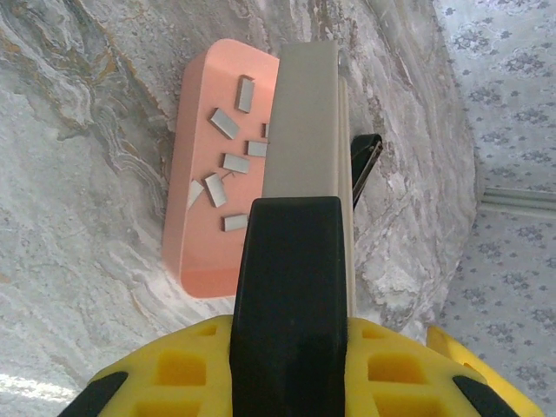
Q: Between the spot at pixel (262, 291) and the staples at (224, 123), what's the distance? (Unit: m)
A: My estimate is 0.22 meters.
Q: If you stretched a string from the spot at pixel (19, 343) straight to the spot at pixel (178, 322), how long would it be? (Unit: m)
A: About 0.11 meters.
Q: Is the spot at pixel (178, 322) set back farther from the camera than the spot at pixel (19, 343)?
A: Yes.
